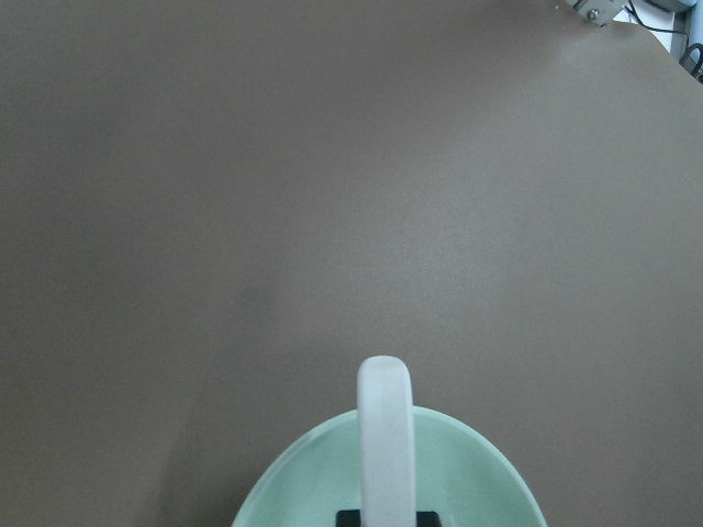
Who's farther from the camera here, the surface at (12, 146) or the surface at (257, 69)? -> Looks like the surface at (257, 69).
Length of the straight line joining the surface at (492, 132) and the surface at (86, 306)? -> My estimate is 11.0 inches.
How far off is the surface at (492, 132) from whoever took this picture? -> Approximately 14.2 inches.
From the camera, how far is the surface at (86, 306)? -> 8.8 inches from the camera.
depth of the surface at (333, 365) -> 10.0 inches, roughly.
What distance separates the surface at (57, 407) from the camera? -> About 8.1 inches from the camera.
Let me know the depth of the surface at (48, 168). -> Roughly 9.5 inches.
